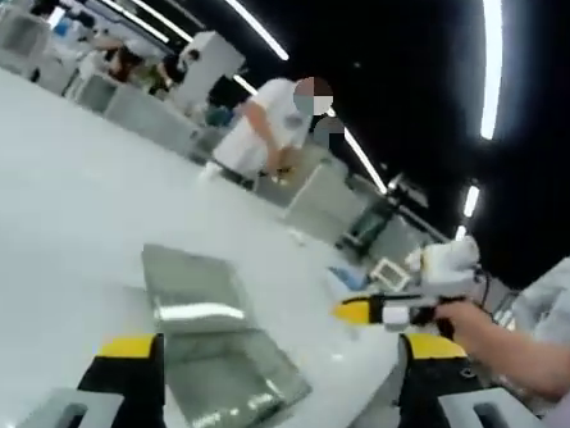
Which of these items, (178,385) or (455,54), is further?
(455,54)

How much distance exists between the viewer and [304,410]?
31.0 centimetres

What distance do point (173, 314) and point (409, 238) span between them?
549.8cm

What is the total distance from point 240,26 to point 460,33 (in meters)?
3.91

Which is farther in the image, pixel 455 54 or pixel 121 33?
pixel 121 33

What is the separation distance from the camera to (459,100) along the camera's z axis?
255.8 centimetres

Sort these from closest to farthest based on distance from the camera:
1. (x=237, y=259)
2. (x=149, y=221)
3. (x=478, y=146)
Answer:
(x=149, y=221) → (x=237, y=259) → (x=478, y=146)

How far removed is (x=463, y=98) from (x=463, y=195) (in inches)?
92.42

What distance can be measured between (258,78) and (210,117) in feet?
7.97

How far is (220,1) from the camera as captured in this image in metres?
3.65

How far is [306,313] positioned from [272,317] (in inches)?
5.94

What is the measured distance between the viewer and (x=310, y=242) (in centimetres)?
147.7

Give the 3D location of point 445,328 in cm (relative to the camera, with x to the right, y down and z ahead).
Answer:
(22.2, 15.5, 30.5)

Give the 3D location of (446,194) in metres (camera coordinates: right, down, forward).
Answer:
(3.151, -0.405, 4.658)

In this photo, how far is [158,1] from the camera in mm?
3896

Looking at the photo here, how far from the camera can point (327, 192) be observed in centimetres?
144.6

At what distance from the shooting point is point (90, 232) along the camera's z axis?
1.106 ft

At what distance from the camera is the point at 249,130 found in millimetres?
1609

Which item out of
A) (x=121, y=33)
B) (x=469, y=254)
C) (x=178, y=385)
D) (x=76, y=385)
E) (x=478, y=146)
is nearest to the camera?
(x=76, y=385)

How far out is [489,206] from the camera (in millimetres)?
3754

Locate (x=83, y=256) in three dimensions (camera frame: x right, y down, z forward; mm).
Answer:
(-266, 55, 287)

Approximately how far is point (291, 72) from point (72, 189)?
510.7cm
